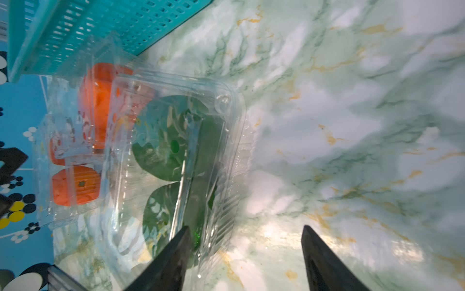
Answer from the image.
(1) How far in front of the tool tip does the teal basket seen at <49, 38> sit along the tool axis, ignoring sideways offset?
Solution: 14.0 centimeters
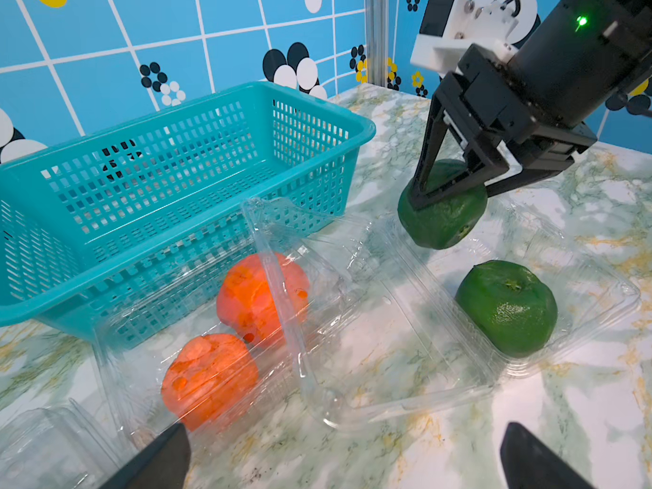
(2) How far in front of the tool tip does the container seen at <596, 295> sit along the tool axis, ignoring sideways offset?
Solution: 18.9 centimeters
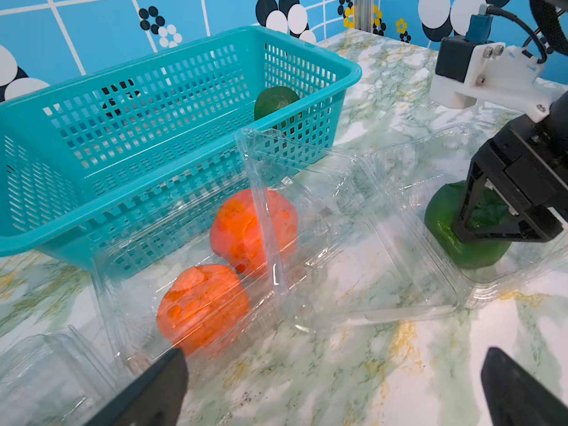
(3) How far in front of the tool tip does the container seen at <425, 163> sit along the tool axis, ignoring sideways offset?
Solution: 30.1 centimeters
